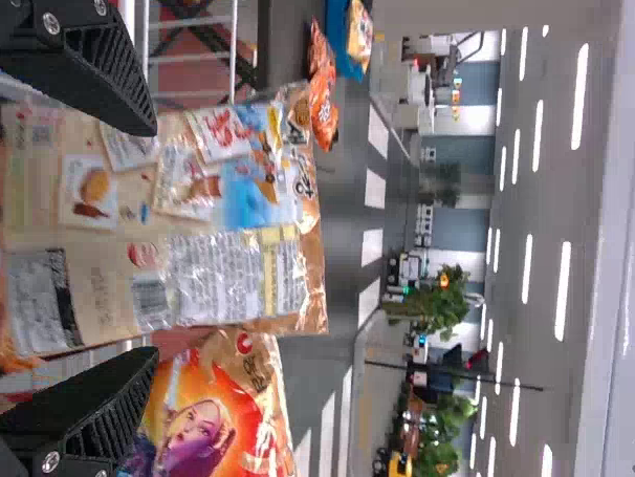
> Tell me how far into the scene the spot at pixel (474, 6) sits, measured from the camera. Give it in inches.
70.3 in
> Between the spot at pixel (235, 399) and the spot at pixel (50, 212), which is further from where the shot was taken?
the spot at pixel (235, 399)
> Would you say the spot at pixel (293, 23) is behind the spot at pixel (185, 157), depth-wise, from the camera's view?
yes
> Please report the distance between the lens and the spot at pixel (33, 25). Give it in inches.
3.8 in
